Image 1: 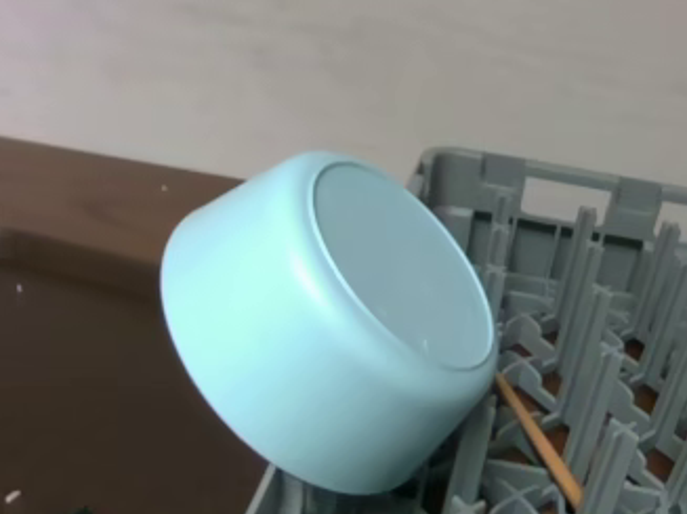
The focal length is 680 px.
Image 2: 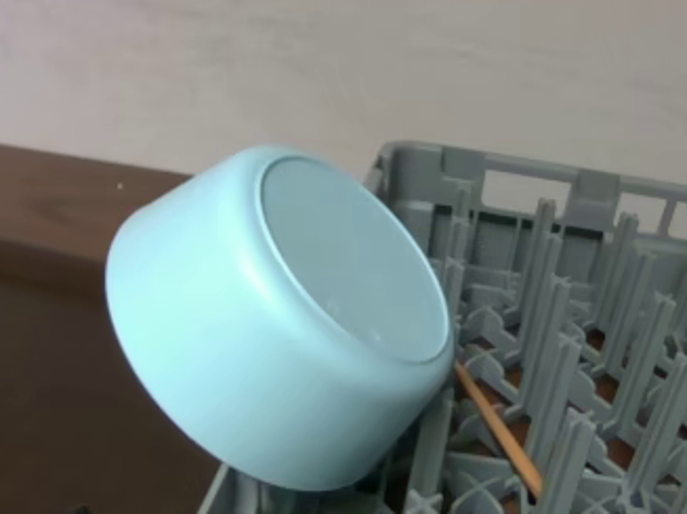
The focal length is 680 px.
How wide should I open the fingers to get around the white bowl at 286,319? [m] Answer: 0.102 metres
